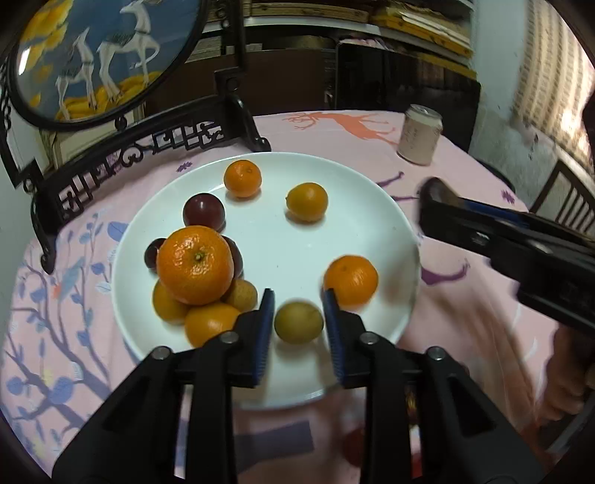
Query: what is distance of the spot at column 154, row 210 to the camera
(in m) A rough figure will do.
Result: Around 0.20 meters.
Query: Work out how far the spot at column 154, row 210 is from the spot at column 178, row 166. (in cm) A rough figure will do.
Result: About 14 centimeters, straight-line.
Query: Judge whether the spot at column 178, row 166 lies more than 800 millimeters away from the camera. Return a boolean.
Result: False
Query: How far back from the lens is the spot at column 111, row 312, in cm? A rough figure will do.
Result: Estimated at 15 centimeters.
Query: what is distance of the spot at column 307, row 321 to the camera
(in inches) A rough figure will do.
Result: Looks like 4 inches.
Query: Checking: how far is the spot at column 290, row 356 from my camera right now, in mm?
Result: 132 millimeters or so.
